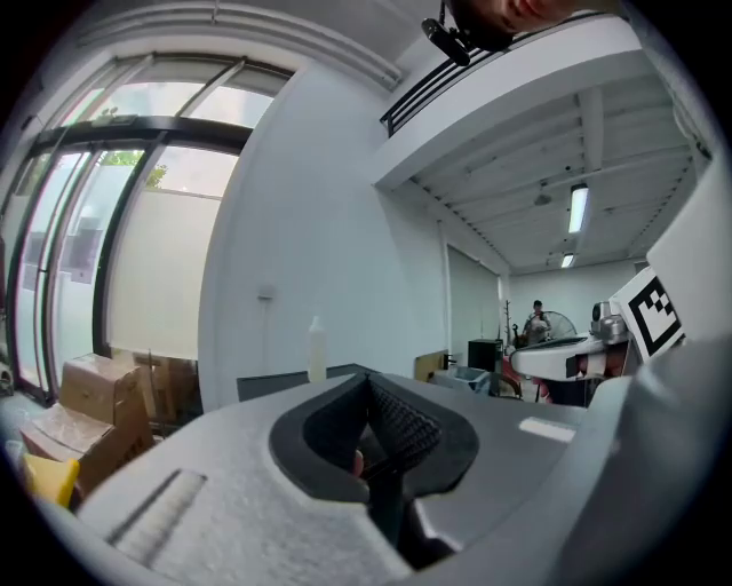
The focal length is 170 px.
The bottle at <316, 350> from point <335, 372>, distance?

about 8.2 in

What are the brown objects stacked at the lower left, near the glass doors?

Cardboard boxes

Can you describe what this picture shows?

A fisheye view over a dark gripper in a white-walled, high-ceilinged room, with tall glass doors on the left and equipment in the background.

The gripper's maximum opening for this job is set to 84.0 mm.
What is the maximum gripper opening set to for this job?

84.0 mm

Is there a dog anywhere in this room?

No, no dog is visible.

